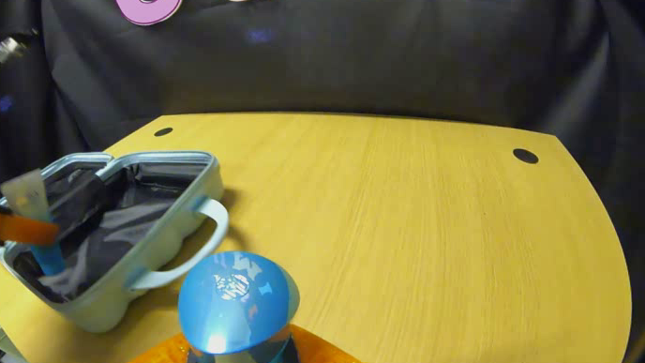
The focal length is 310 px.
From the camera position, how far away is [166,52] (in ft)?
2.192

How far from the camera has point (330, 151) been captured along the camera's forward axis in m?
0.564

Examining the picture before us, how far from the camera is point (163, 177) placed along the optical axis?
443mm

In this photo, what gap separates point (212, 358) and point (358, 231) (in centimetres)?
31.3

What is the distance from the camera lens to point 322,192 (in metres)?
0.452

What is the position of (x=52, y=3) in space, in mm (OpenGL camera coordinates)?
(-854, 762, -529)

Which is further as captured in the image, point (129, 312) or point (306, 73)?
point (306, 73)

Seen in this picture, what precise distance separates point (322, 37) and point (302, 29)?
0.048 m

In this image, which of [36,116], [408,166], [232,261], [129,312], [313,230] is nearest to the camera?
[232,261]

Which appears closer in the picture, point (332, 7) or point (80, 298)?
point (80, 298)

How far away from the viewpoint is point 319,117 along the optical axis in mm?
714

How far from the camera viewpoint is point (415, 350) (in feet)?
0.744

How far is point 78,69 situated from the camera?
2.315 feet

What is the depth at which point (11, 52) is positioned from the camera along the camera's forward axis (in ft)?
1.517

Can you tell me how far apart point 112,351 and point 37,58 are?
1.102 meters

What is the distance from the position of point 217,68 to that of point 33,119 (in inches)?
27.29

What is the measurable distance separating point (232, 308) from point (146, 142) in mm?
771

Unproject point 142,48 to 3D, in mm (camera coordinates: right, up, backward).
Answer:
(-475, 448, -662)

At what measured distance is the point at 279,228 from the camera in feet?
1.261

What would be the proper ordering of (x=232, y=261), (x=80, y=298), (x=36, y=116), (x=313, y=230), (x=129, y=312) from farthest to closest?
1. (x=36, y=116)
2. (x=313, y=230)
3. (x=129, y=312)
4. (x=80, y=298)
5. (x=232, y=261)

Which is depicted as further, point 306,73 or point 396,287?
point 306,73

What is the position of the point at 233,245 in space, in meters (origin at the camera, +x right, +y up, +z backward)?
(-0.110, -0.092, -0.358)

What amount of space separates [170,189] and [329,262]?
0.976ft
